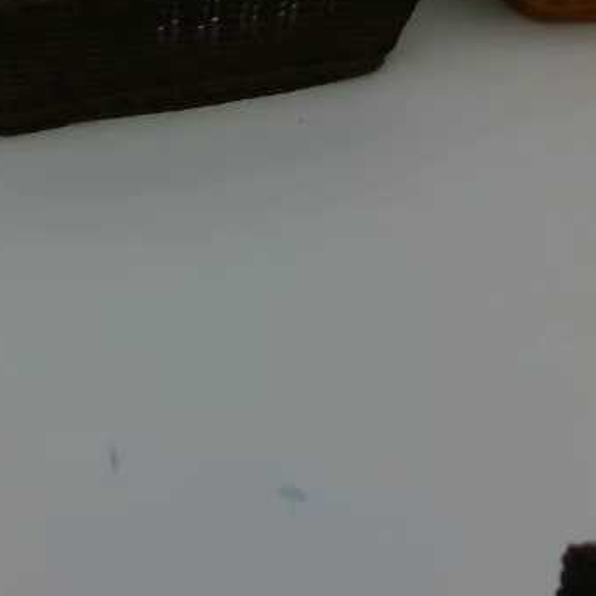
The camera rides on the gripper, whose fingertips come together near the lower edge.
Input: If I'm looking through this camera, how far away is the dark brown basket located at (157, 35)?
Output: Looking through the camera, the dark brown basket located at (157, 35) is about 50.8 cm away.
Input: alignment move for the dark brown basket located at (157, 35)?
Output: Lining up the fingers on the dark brown basket located at (157, 35) means moving them 0.5 cm left and 0.6 cm up.
